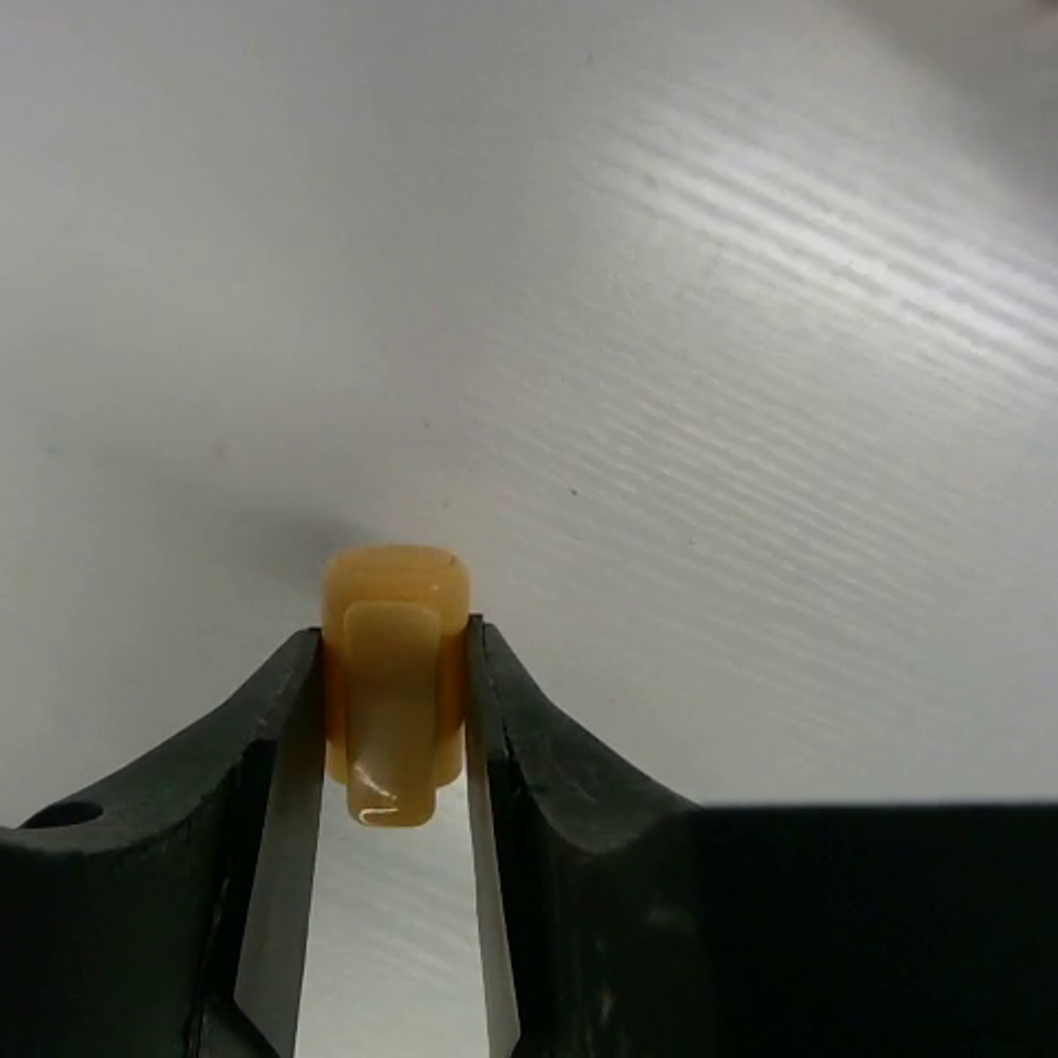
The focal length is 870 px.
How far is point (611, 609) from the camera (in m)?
0.180
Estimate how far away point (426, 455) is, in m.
0.176
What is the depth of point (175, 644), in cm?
18.9
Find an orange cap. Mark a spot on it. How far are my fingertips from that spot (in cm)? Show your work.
Where the fingertips would meet: pixel (397, 648), depth ~ 14.9 cm
Orange cap: pixel (391, 664), depth ~ 13.3 cm
Ahead = object depth - fingertip depth = 13.3 - 14.9 = -1.6 cm
Right of the fingertips ~ 0.0 cm
Down from the fingertips ~ 0.0 cm
Straight-line distance = sqrt(ahead**2 + right**2 + down**2) = sqrt((-1.6)**2 + 0.0**2 + 0.0**2) = 1.6 cm
